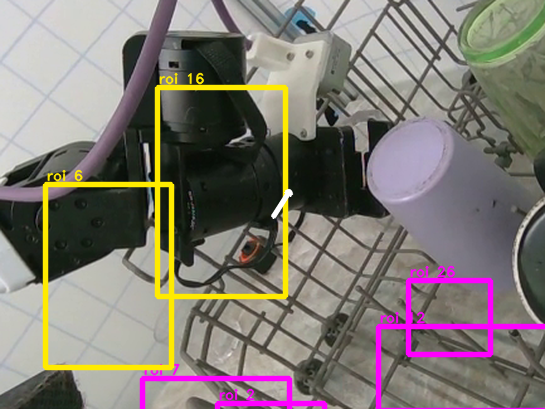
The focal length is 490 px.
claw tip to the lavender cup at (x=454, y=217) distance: 21.4 centimeters
